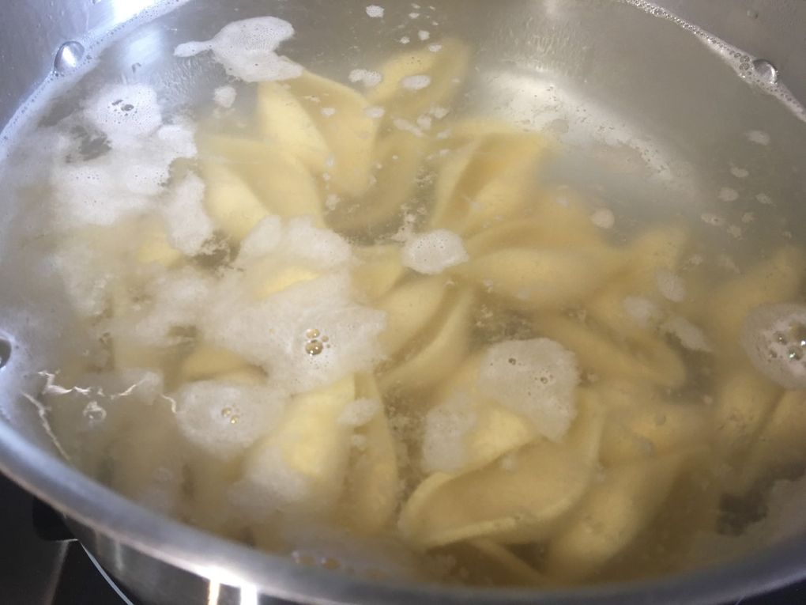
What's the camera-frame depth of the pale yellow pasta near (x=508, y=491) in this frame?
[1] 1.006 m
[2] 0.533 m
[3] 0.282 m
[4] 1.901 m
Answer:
[3] 0.282 m
